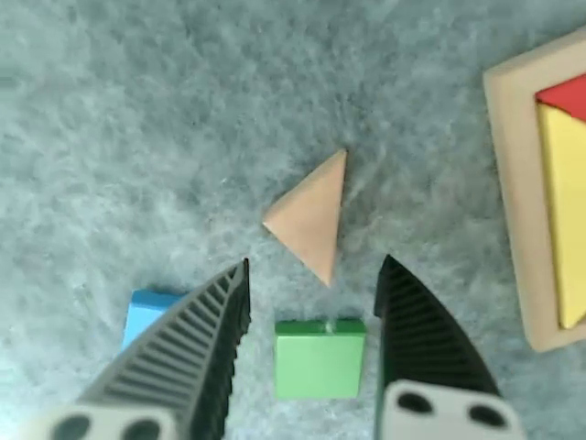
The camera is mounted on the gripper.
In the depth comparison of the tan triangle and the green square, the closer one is the tan triangle.
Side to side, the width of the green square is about 34mm.
